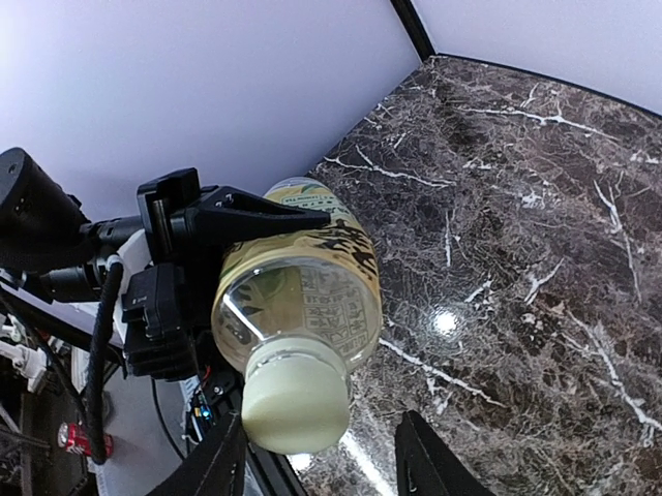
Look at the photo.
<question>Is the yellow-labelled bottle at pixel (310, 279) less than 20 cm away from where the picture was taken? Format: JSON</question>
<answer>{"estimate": true}</answer>
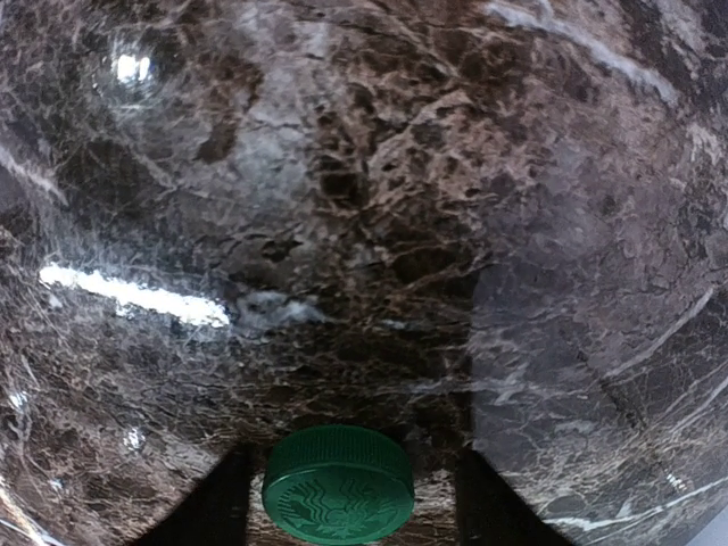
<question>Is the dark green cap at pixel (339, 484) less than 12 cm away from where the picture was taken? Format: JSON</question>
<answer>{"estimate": true}</answer>
